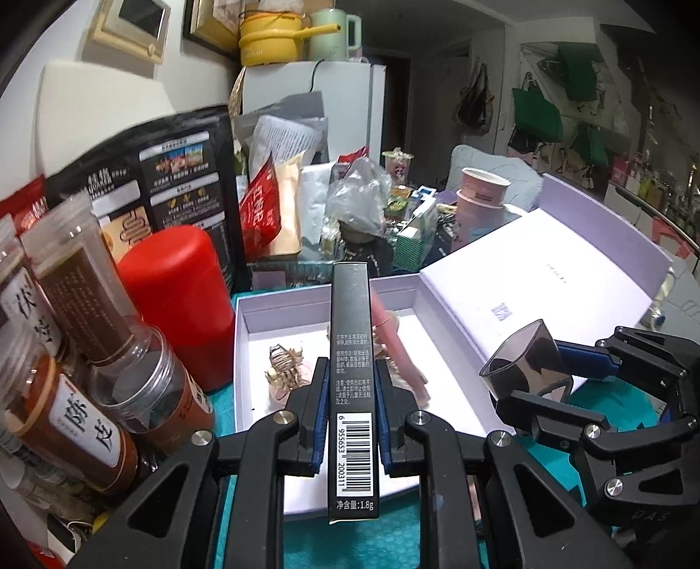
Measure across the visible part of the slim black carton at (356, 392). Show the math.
Real size ≈ 1.7 cm
Edges: (329, 393), (373, 392)
Size in the image = √((373 − 329)² + (393 − 392)²) = 44 px
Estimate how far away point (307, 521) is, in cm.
15.7
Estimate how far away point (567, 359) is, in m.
0.107
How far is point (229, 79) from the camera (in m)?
0.703
